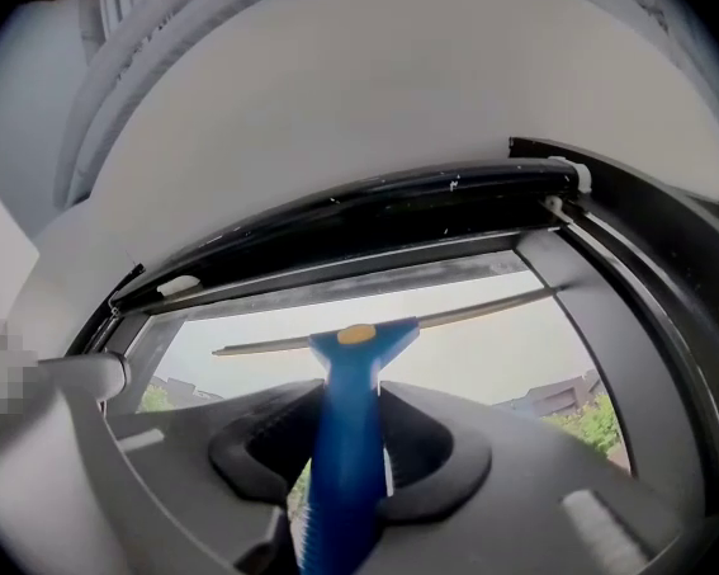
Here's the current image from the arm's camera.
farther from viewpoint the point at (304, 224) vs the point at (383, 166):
point at (383, 166)
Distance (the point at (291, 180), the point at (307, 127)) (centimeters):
7.7
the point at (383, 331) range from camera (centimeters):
11.9
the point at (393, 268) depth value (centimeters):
21.7
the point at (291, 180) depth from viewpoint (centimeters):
24.6
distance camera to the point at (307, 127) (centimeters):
19.8
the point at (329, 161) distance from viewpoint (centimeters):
22.9
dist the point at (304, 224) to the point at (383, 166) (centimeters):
16.4
